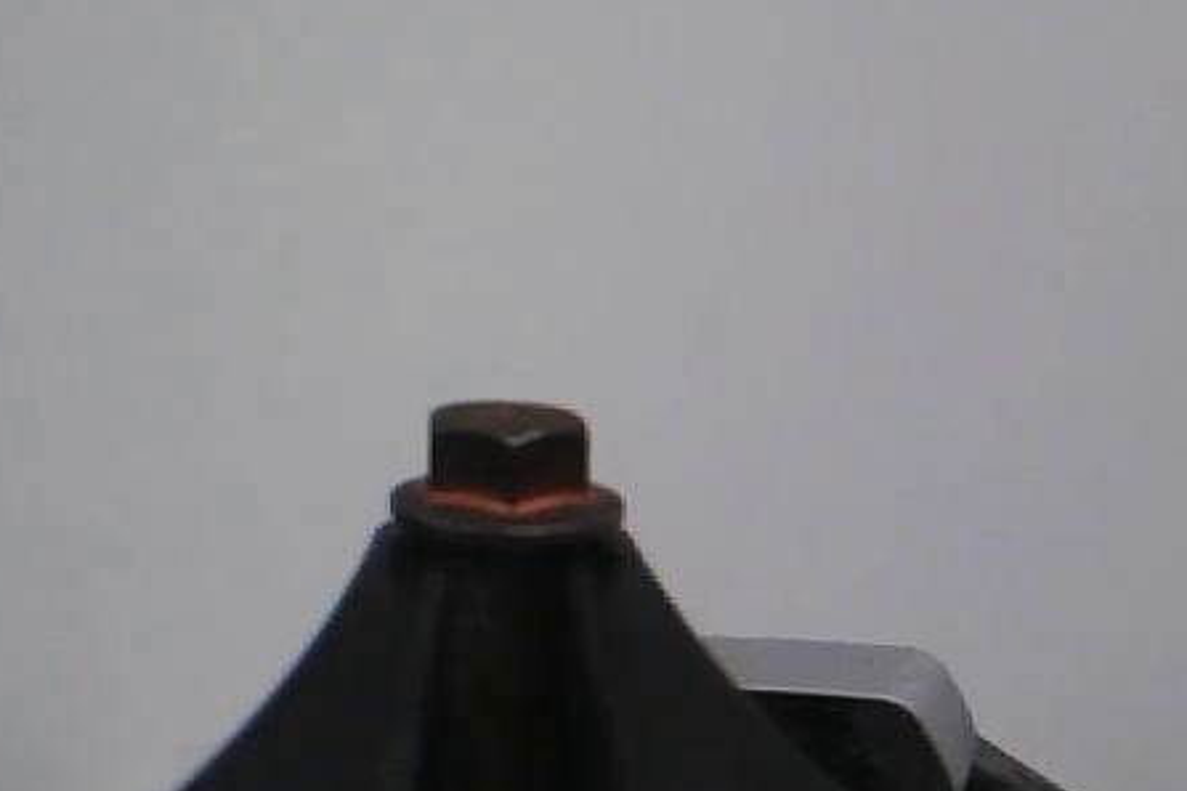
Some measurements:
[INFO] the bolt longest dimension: 14 mm
